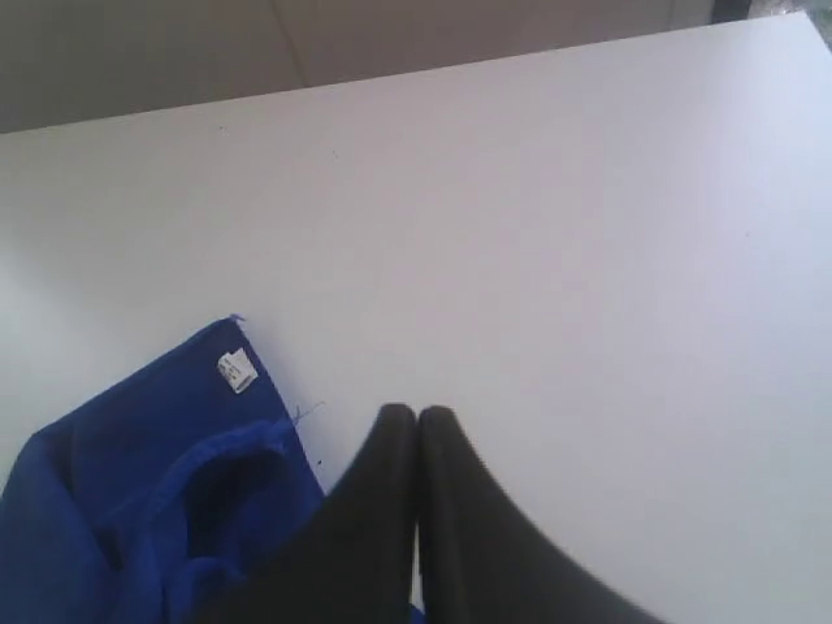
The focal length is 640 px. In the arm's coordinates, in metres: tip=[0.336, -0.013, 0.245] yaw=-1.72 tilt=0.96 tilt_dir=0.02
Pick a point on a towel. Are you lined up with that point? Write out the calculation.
Towel: at (142, 468)
Going straight down, the gripper lands at: (511, 621)
Error right in the picture ≈ -0.215 m
Error up in the picture ≈ 0.084 m
Picture right, in the arm's axes = (cos(yaw), sin(yaw)) = (cos(-1.72), sin(-1.72)) = (-0.149, -0.989)
Picture up, in the arm's axes = (-sin(yaw), cos(yaw)) = (0.989, -0.149)
Move = error right × picture right + error up × picture up = -0.215 × (-0.149, -0.989) + 0.084 × (0.989, -0.149) = (0.115, 0.200) m
Goal = tip + move = (0.336, -0.013) + (0.115, 0.200) = (0.451, 0.187) m
Distance to move = √(0.115² + 0.200²) = 0.231 m
Lined up (within 0.02 m)? 0.231 ≥ 0.02, so no
